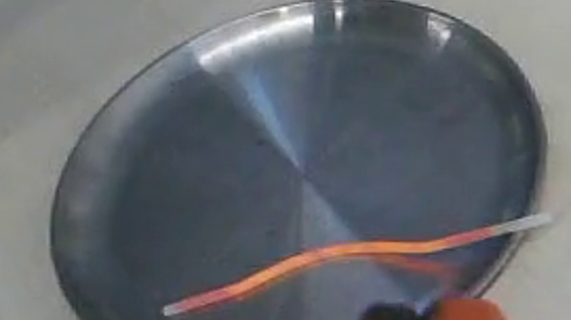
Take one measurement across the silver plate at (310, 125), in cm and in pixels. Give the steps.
Actual span ≈ 26.3 cm
Opposite edges: (68, 297), (521, 74)
Apparent span = √((521 − 68)² + (297 − 74)²) = 505 px
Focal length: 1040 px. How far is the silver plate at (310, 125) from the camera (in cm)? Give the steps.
Depth = focal length × actual span / apparent span = 1040 × 26.3 / 505 = 54.2 cm
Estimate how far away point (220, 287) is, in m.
0.52
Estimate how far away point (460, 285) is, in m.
0.50
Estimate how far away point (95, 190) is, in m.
0.57
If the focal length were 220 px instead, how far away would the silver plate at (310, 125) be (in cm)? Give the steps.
Depth = focal length × actual span / apparent span = 220 × 26.3 / 505 = 11.5 cm
